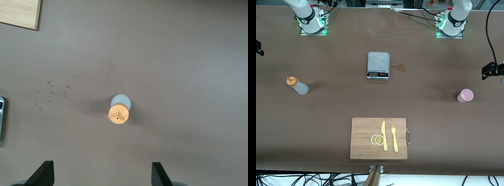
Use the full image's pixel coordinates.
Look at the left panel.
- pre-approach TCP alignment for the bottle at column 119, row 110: 1.0in to the right and 0.5in up
